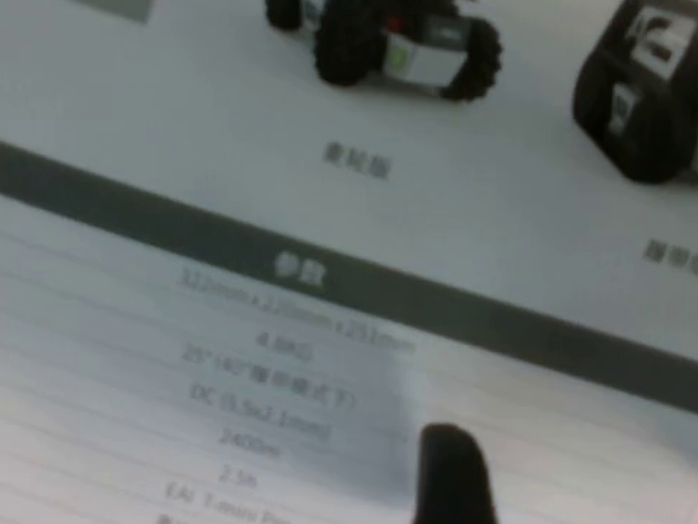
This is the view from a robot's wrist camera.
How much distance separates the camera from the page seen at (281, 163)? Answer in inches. 4.8 inches, roughly.
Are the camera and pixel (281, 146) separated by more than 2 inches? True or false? true
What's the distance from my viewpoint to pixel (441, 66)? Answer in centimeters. That's 11.9 centimeters.
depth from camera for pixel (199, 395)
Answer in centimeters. Close to 13.0 centimeters.
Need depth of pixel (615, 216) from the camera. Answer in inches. It's 4.8 inches away.
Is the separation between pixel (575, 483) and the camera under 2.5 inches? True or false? false
